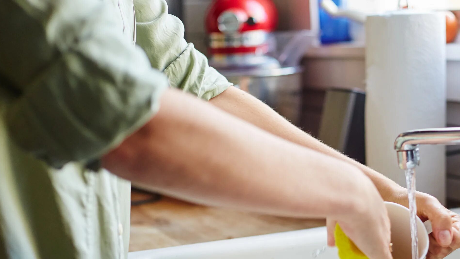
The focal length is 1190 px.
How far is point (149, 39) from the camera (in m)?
1.401
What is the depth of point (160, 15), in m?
1.409
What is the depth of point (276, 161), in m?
1.025
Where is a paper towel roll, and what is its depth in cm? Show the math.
Position in the image: (406, 91)
Edges: (403, 10), (419, 190)
Size in the image = √((419 − 403)² + (190 − 10)²) = 181 px
True size ≈ 26.0 cm
Depth = focal length × true size ÷ size in the image = 1190 × 26.0 ÷ 181 = 170.9 cm
